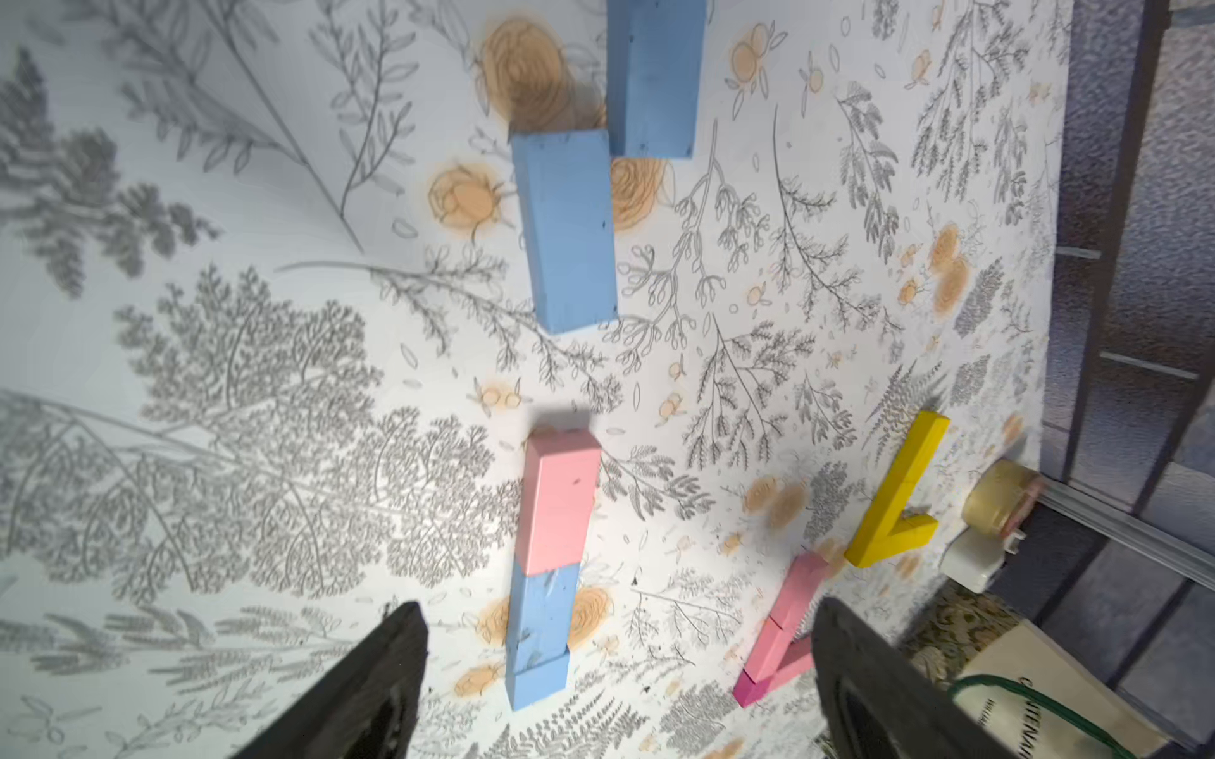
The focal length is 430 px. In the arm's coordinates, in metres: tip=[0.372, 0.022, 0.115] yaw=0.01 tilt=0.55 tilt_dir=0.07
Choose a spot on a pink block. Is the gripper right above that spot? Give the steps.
Pink block: at (563, 454)
Spot straight below the gripper: (486, 420)
Offset right in the image ≈ 0.025 m
Offset up in the image ≈ -0.016 m
Image right, in the arm's axes = (cos(yaw), sin(yaw)) = (cos(0.01), sin(0.01)) = (1.000, 0.010)
Image up, in the arm's axes = (-sin(yaw), cos(yaw)) = (-0.010, 1.000)
Move = offset right × image right + offset up × image up = 0.025 × (1.000, 0.010) + (-0.016) × (-0.010, 1.000) = (0.025, -0.016) m
Goal = tip + move = (0.372, 0.022) + (0.025, -0.016) = (0.397, 0.006) m
Distance to move = √(0.025² + (-0.016)²) = 0.030 m
Lined up (within 0.02 m)? 0.030 ≥ 0.02, so no
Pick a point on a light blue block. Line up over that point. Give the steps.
Light blue block: at (563, 162)
Spot straight below the gripper: (486, 420)
Offset right in the image ≈ 0.030 m
Offset up in the image ≈ 0.086 m
Image right, in the arm's axes = (cos(yaw), sin(yaw)) = (cos(0.01), sin(0.01)) = (1.000, 0.010)
Image up, in the arm's axes = (-sin(yaw), cos(yaw)) = (-0.010, 1.000)
Move = offset right × image right + offset up × image up = 0.030 × (1.000, 0.010) + 0.086 × (-0.010, 1.000) = (0.029, 0.086) m
Goal = tip + move = (0.372, 0.022) + (0.029, 0.086) = (0.401, 0.108) m
Distance to move = √(0.029² + 0.086²) = 0.091 m
Lined up before the move (within 0.02 m)? 0.091 ≥ 0.02, so no
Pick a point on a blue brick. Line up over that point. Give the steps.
Blue brick: at (542, 596)
Spot straight below the gripper: (486, 420)
Offset right in the image ≈ 0.011 m
Offset up in the image ≈ -0.087 m
Image right, in the arm's axes = (cos(yaw), sin(yaw)) = (cos(0.01), sin(0.01)) = (1.000, 0.010)
Image up, in the arm's axes = (-sin(yaw), cos(yaw)) = (-0.010, 1.000)
Move = offset right × image right + offset up × image up = 0.011 × (1.000, 0.010) + (-0.087) × (-0.010, 1.000) = (0.012, -0.087) m
Goal = tip + move = (0.372, 0.022) + (0.012, -0.087) = (0.384, -0.065) m
Distance to move = √(0.012² + (-0.087)²) = 0.088 m
Lined up before the move (within 0.02 m)? 0.088 ≥ 0.02, so no
